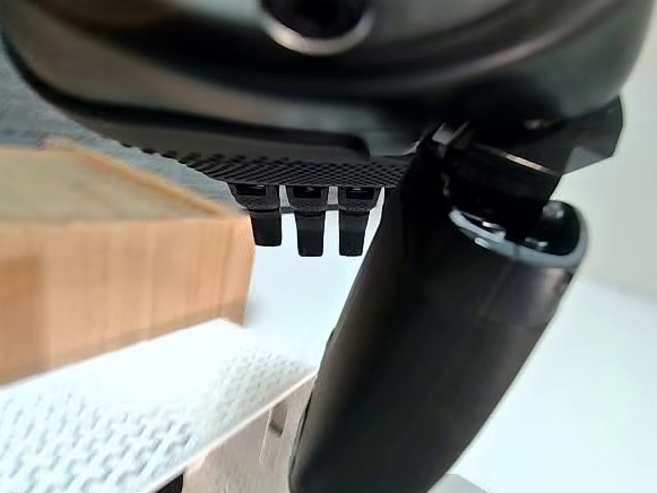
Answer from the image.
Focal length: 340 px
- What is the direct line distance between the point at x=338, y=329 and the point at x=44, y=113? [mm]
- 730 mm
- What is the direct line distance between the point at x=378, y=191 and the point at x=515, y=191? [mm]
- 67 mm
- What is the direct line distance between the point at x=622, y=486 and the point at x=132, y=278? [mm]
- 477 mm
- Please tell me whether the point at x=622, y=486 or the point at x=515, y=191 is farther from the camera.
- the point at x=622, y=486
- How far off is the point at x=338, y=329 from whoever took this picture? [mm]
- 72 mm
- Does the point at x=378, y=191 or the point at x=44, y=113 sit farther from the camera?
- the point at x=44, y=113
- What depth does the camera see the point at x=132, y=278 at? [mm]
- 299 mm
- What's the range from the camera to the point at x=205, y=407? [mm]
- 249 mm
